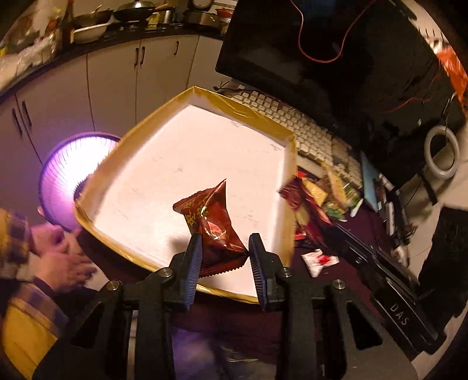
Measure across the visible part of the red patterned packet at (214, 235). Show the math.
Physical size ≈ 6.4 cm
Edges: (198, 191), (228, 270)
Size in the image = √((228 - 198)² + (270 - 191)²) = 85 px
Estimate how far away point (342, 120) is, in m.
0.39
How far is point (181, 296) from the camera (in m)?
0.07
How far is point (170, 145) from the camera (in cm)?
26.0
